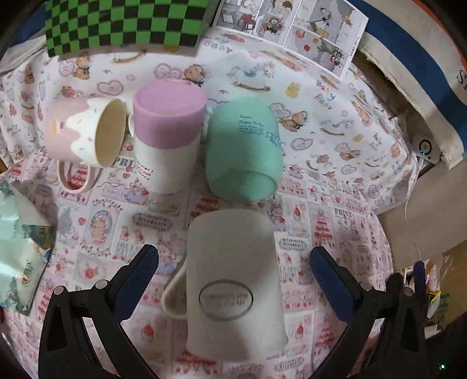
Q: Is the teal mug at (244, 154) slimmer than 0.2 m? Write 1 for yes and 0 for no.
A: 1
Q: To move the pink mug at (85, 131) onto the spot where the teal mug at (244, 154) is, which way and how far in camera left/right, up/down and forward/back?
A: 0.153 m right / 0.026 m down / 0.035 m forward
